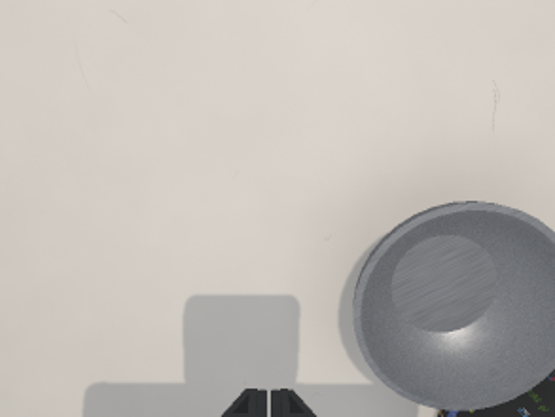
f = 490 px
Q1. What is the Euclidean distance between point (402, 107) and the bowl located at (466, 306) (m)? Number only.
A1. 0.098

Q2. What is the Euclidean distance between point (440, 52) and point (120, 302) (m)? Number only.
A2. 0.187

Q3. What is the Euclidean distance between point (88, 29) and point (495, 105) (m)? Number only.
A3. 0.179

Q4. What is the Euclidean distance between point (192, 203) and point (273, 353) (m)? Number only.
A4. 0.085

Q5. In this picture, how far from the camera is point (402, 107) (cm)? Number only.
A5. 21.8

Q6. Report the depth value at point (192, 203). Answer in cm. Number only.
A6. 22.9

